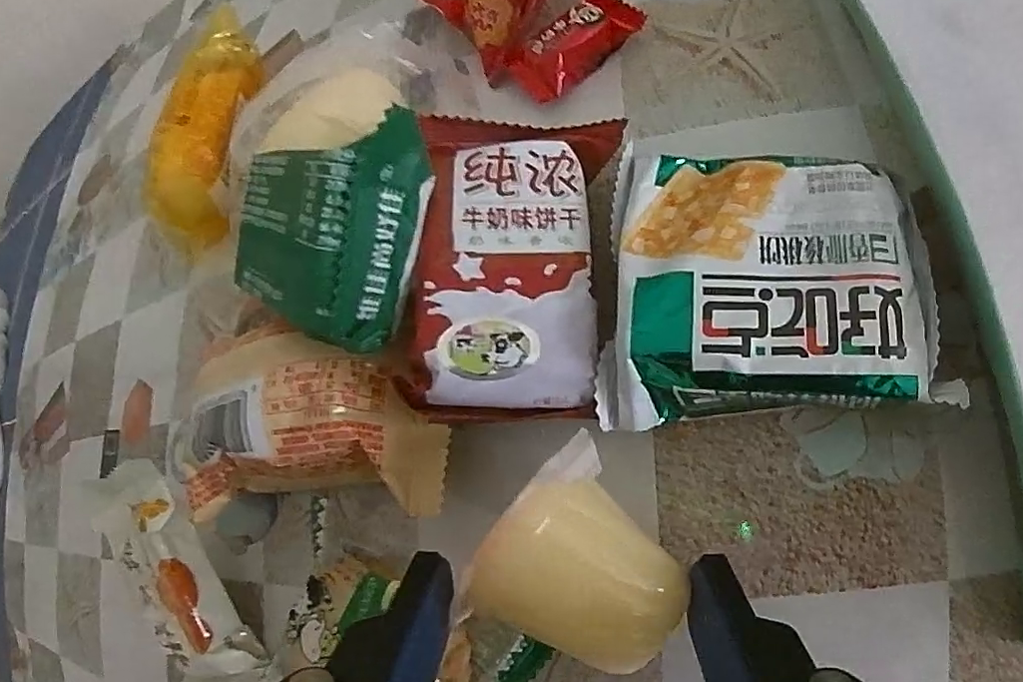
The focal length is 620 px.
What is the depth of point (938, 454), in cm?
11.8
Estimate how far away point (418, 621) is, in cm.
8.9
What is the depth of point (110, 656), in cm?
21.6
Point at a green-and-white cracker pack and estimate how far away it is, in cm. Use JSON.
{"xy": [767, 286], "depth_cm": 11.4}
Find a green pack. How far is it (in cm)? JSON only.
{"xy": [331, 246], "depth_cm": 11.7}
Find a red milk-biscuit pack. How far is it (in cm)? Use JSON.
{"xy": [506, 259], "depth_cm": 13.3}
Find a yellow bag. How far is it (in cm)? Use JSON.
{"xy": [198, 142], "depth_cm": 18.7}
